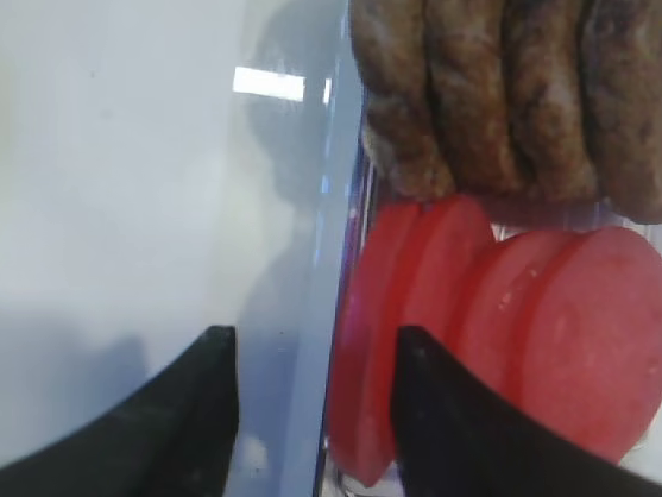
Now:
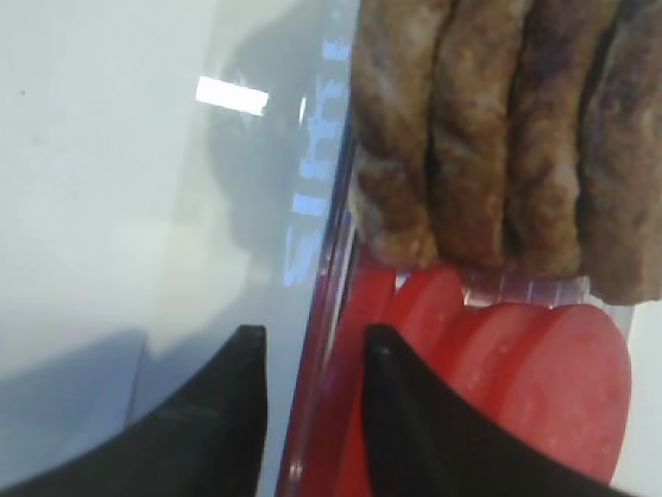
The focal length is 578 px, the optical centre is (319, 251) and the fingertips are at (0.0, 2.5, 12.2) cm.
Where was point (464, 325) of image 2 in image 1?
[489, 250]
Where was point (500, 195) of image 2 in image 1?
[502, 120]
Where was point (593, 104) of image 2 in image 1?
[589, 28]
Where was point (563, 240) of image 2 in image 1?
[571, 158]
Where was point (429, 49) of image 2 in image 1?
out of view
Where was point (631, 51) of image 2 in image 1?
out of view
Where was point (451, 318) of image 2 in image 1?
[477, 245]
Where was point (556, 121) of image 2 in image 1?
[546, 45]
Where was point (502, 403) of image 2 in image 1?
[532, 321]
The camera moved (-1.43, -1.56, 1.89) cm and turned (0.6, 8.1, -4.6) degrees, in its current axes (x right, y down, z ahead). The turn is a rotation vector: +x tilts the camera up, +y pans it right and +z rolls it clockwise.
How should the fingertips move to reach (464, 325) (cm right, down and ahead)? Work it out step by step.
Same point in image 1: (489, 250)
Lens distortion: small
With the camera's turn undone = (489, 250) rotated by (-0.6, -8.1, 4.6) degrees = (403, 266)
Shift in x = 403 - 464 = -61 px
Pixels from centre = 403 - 319 = 84 px
Depth = (focal length * move right - pixels from centre * move ahead) / shift = (578 * (-1.43) - 84 * 1.89) / (-61) = (-826.54 - 158.76) / (-61) = -985.3 / (-61) = 16.2 cm
Right of the camera = (x - centre x) * depth / focal length = (464 - 319) * 16.2 / 578 = 4.1 cm
Down from the camera = (y - centre y) * depth / focal length = (325 - 251) * 16.2 / 578 = 2.1 cm
From the fingertips = (right, down, depth) - fingertips = (4.1, 2.1, 16.2) - (0.0, 2.5, 12.2) = (4.1, -0.4, 4.0) cm
Between the fingers? no
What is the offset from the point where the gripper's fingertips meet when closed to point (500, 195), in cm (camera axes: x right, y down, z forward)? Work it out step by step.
Same point in image 1: (502, 120)
Lens distortion: small
With the camera's turn undone = (502, 120) rotated by (-0.6, -8.1, 4.6) degrees = (424, 142)
Shift in x = 424 - 500 = -76 px
Pixels from centre = 424 - 319 = 105 px
Depth = (focal length * move right - pixels from centre * move ahead) / shift = (578 * (-1.43) - 105 * 1.89) / (-76) = (-826.54 - 198.45) / (-76) = -1024.99 / (-76) = 13.5 cm
Right of the camera = (x - centre x) * depth / focal length = (500 - 319) * 13.5 / 578 = 4.2 cm
Down from the camera = (y - centre y) * depth / focal length = (195 - 251) * 13.5 / 578 = -1.3 cm
From the fingertips = (right, down, depth) - fingertips = (4.2, -1.3, 13.5) - (0.0, 2.5, 12.2) = (4.2, -3.8, 1.3) cm
Between the fingers? no
